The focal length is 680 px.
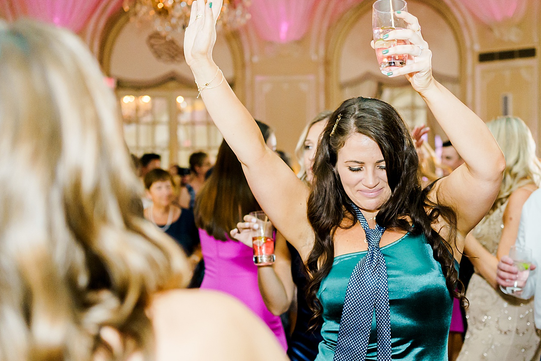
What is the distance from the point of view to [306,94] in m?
11.2

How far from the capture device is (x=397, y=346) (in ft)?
6.00

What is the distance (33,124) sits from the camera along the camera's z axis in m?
0.73

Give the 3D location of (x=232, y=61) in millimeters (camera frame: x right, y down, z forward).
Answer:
(-617, -1952, 11447)

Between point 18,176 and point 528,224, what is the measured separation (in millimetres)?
2405

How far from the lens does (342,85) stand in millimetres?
11135

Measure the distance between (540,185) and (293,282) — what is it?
1.55 meters

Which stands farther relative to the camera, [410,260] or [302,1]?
[302,1]

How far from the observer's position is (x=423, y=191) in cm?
201

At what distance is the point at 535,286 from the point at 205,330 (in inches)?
86.9

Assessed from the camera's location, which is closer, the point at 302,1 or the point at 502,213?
the point at 502,213

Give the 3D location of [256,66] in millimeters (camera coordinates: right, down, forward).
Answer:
(-216, -1862, 11370)

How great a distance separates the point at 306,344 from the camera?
2.70 metres

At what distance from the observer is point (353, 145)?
1.97 meters

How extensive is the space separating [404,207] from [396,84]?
31.0ft

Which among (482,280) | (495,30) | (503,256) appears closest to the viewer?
(503,256)

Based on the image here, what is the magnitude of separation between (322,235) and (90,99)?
132 cm

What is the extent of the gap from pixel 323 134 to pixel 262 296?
0.87m

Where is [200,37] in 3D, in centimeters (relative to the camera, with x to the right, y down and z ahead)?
(-17, -35, 172)

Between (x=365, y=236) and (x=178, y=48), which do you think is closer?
(x=365, y=236)

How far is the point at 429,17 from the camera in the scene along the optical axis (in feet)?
34.9

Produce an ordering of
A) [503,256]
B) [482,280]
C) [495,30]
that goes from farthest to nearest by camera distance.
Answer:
[495,30] > [482,280] > [503,256]

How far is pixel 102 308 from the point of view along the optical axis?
29.0 inches
